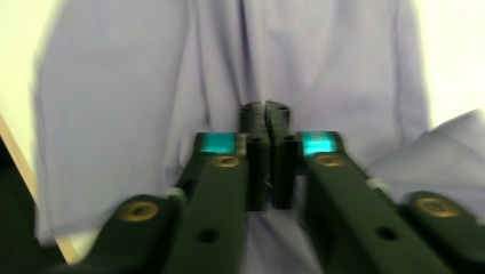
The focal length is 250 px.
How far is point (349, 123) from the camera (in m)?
0.145
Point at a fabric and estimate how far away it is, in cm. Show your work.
Position in the image: (156, 65)
Endpoints: (38, 121), (427, 114)
Apparent span = sqrt((427 - 38)^2 + (121 - 114)^2) = 389 px
Physical span ≈ 22.1 cm
Distance = focal length * physical span / apparent span = 250 * 22.1 / 389 = 14.2 cm
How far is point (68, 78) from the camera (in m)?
0.143
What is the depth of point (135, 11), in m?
0.157
